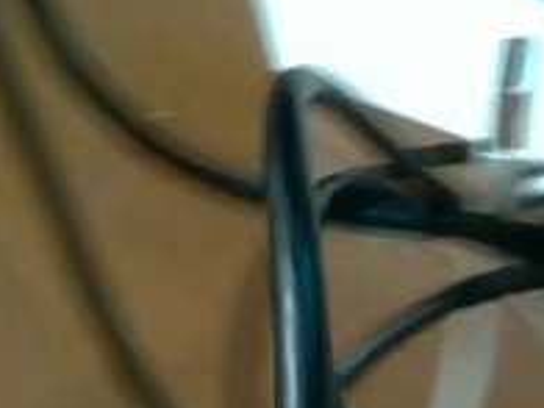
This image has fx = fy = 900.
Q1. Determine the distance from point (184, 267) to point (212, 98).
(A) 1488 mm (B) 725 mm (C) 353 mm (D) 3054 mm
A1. (C) 353 mm

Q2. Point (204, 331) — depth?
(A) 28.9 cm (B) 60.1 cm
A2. (B) 60.1 cm

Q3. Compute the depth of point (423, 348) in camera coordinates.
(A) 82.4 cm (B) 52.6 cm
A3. (B) 52.6 cm

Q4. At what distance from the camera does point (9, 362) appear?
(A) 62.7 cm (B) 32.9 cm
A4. (A) 62.7 cm

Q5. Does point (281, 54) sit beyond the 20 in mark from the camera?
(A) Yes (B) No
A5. (A) Yes

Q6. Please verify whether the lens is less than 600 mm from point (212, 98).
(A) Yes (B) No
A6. (B) No

